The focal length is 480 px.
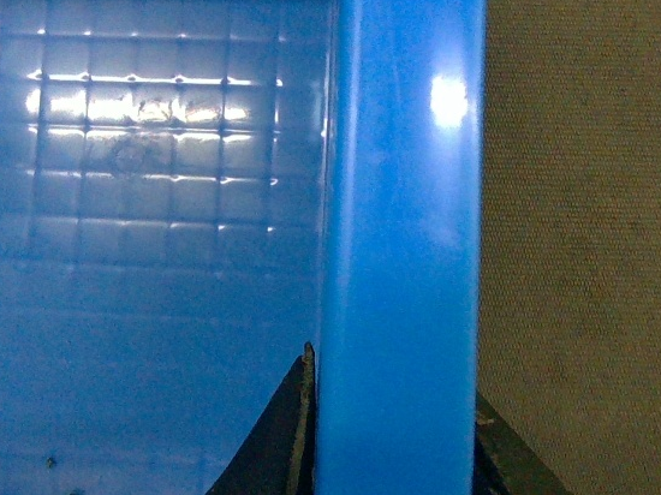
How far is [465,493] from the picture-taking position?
0.245 feet

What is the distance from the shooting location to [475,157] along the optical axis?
0.07 m

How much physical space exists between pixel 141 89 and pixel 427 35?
0.19 metres

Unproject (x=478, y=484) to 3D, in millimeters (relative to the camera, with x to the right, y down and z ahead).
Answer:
(23, 37, 74)

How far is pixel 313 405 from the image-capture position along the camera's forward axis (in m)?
0.08

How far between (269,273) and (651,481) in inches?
7.83

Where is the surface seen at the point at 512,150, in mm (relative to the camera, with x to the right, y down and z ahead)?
(85, -45, 228)

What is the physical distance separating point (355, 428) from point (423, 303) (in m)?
0.02

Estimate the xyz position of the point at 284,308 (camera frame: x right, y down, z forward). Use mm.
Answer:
(-20, 26, 207)

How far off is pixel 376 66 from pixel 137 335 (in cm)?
18.3

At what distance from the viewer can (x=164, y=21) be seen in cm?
21.7

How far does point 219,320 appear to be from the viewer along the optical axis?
21.0 cm

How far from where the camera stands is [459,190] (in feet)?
0.21

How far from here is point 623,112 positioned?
22.9 cm

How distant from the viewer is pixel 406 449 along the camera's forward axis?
0.203 ft

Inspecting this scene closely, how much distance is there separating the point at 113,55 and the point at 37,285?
0.362 ft

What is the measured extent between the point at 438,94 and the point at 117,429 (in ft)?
0.68

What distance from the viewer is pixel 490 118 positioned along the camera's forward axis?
0.23 meters
